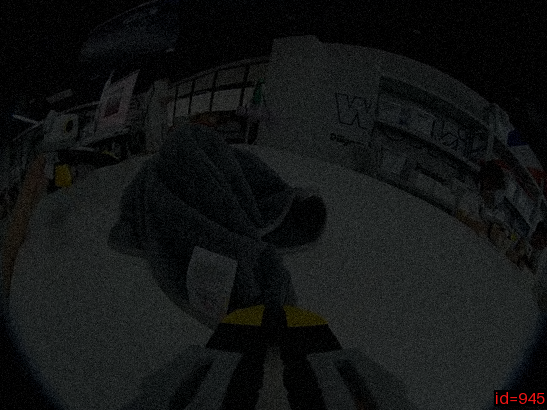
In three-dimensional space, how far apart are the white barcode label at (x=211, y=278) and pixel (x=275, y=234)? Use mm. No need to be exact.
Measured in 3D, the distance from the white barcode label at (x=211, y=278) to pixel (x=275, y=234) is 112 millimeters.
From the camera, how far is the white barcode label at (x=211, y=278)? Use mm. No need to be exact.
From the lens, the white barcode label at (x=211, y=278) is about 111 millimeters away.
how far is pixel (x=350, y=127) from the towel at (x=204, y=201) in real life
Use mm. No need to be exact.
The distance of the towel at (x=204, y=201) from pixel (x=350, y=127) is about 2543 millimeters.
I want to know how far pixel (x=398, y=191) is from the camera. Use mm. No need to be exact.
As far as I can tell, pixel (x=398, y=191) is 673 millimeters from the camera.
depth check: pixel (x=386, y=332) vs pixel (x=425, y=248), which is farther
In terms of distance to the camera, between pixel (x=386, y=332) and pixel (x=425, y=248) the larger belongs to pixel (x=425, y=248).
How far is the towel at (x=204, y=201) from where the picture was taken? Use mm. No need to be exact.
The range from the camera to the towel at (x=204, y=201) is 140 millimeters.
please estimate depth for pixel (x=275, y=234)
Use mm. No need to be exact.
From where the picture was taken, pixel (x=275, y=234) is about 212 millimeters away.
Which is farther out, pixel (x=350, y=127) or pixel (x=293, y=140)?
Between pixel (x=350, y=127) and pixel (x=293, y=140), the object deeper in the scene is pixel (x=293, y=140).
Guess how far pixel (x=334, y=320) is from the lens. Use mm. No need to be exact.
The depth of pixel (x=334, y=320) is 129 millimeters.
